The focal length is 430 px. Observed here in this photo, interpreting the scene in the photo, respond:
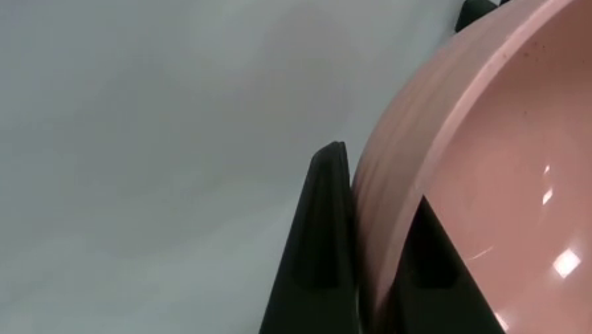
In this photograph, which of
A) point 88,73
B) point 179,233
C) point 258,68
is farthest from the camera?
point 179,233

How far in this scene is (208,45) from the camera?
140 mm

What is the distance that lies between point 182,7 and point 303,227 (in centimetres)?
7.6

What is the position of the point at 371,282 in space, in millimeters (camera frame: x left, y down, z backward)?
(-14, 21, -76)

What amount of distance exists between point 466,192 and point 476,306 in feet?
0.260

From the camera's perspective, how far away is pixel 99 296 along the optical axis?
202 millimetres

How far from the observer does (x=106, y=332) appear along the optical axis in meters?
0.228

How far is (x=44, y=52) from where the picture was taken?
0.112 meters

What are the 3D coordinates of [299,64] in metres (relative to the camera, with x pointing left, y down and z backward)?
(-0.002, -0.040, -0.173)

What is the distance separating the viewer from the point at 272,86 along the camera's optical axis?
0.566 ft

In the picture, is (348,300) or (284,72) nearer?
(348,300)

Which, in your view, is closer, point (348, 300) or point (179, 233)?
point (348, 300)

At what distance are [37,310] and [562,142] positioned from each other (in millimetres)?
212

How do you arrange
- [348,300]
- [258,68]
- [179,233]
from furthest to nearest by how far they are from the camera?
[179,233], [258,68], [348,300]

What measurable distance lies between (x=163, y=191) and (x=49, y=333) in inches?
3.49

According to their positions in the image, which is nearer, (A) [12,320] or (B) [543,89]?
(B) [543,89]

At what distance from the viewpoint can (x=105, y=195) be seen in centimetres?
15.9

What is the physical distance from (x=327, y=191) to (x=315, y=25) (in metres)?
0.088

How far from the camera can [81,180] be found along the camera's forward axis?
0.148 metres

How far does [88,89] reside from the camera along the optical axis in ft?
0.415

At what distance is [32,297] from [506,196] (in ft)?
0.604

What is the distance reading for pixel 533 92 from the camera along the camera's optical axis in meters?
0.130

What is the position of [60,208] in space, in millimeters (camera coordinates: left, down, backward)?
(79, 14, -151)
